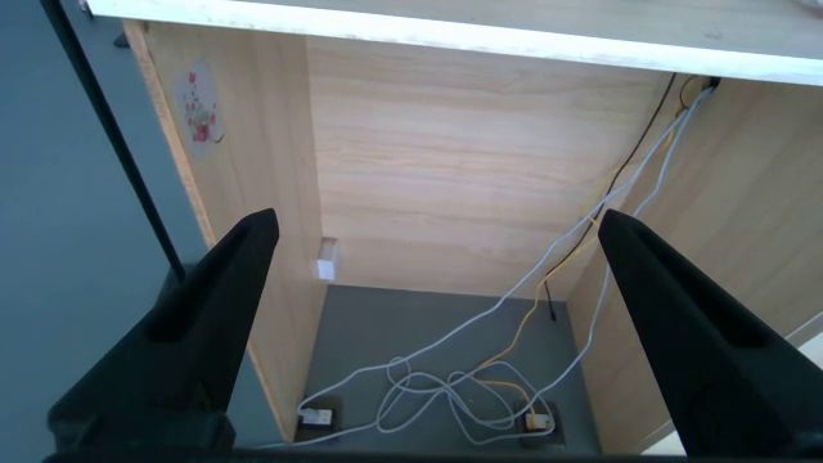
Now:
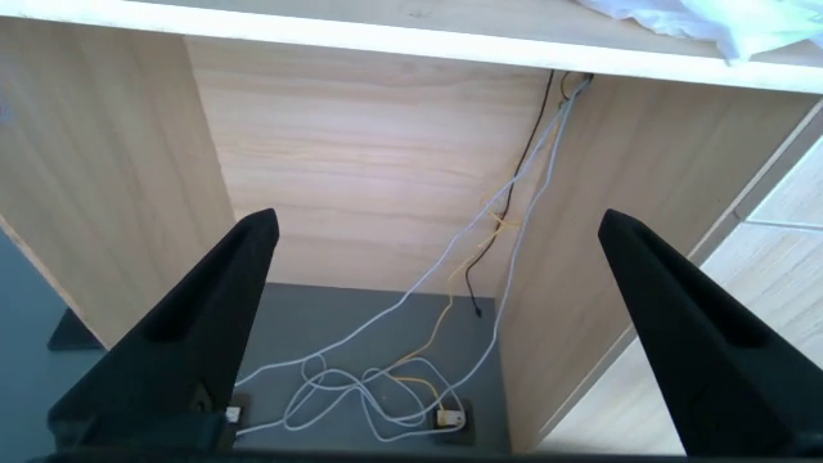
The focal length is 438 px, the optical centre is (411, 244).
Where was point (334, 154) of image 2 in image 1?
[435, 160]
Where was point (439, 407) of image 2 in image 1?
[530, 410]
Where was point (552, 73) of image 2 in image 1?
[673, 78]
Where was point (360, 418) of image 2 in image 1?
[451, 422]
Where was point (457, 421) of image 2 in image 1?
[546, 424]
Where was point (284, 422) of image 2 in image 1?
[377, 424]
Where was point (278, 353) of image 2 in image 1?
[362, 356]
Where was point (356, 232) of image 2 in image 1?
[442, 236]
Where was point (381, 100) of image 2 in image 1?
[492, 107]
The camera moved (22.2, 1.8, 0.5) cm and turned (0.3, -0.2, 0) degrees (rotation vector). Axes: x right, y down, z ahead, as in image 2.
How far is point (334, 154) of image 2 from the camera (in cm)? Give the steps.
Match in image 1: (435, 160)
Lens distortion: small
With the camera's turn undone = (435, 160) rotated by (-0.3, 0.2, 0) degrees = (437, 162)
Disparity in x = 437 - 334 = 103 px
Pixels from centre = 437 - 411 = 26 px
Depth = (focal length * move right - pixels from centre * move ahead) / disparity = (438 * 22.2 - 26 * 0.5) / 103 = (9723.6 - 13) / 103 = 9710.6 / 103 = 94.3 cm
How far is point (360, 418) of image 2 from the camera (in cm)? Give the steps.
Match in image 1: (451, 422)
Lens distortion: small
With the camera's turn undone = (451, 422) rotated by (-0.3, 0.2, 0) degrees = (453, 425)
Disparity in x = 453 - 360 = 93 px
Pixels from centre = 453 - 411 = 42 px
Depth = (focal length * move right - pixels from centre * move ahead) / disparity = (438 * 22.2 - 42 * 0.5) / 93 = (9723.6 - 21) / 93 = 9702.6 / 93 = 104.3 cm
